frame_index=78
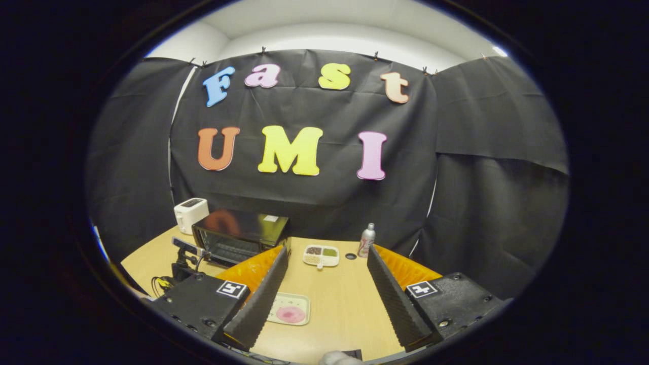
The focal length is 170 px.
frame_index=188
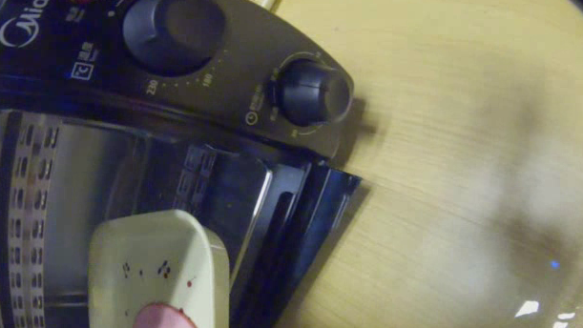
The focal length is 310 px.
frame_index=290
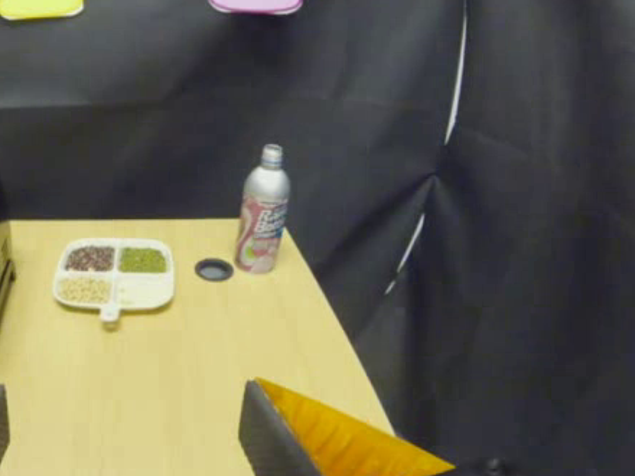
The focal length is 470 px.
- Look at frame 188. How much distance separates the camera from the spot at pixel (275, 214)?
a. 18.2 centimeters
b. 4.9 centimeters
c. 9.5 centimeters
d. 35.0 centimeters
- a.
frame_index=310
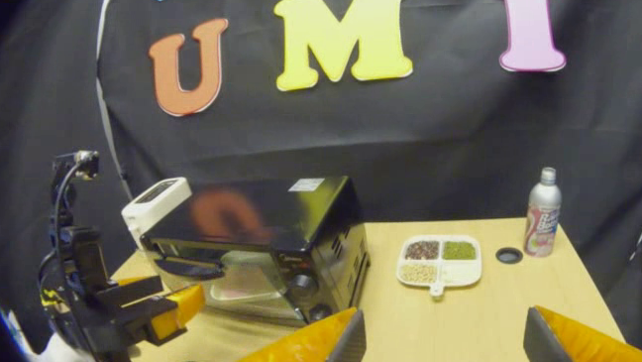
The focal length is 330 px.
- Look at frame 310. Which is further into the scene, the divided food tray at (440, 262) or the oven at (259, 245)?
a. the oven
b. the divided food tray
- b.
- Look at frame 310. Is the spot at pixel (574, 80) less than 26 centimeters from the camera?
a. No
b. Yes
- a.
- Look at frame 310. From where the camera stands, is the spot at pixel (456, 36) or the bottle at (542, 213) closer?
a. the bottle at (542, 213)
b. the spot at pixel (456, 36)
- a.
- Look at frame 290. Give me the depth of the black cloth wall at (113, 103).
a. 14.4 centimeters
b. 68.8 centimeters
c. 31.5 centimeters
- b.
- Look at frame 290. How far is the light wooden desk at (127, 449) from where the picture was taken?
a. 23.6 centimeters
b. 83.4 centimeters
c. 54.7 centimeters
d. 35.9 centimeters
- d.
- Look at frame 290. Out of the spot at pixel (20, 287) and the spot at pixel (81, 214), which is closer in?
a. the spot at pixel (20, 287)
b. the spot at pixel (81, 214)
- a.
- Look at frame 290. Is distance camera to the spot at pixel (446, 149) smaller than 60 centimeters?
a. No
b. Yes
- a.
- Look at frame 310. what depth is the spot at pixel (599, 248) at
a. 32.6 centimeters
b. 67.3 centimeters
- b.
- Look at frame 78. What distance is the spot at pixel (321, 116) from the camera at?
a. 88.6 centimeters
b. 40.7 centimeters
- a.
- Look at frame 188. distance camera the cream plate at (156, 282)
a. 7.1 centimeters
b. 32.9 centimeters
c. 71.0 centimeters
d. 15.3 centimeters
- d.
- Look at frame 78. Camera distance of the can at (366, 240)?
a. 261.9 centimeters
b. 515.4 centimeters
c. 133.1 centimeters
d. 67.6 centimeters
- d.
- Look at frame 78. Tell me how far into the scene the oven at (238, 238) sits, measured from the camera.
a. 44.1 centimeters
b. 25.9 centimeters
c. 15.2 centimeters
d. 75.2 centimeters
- a.
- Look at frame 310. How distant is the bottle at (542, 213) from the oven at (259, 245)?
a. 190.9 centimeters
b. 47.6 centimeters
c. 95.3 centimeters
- b.
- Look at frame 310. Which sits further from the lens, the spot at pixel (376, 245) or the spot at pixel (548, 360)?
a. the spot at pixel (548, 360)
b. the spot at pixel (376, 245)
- b.
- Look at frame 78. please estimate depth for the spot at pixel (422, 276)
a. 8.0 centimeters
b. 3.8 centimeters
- a.
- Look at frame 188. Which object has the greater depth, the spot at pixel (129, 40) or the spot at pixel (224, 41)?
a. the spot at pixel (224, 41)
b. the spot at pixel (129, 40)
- a.
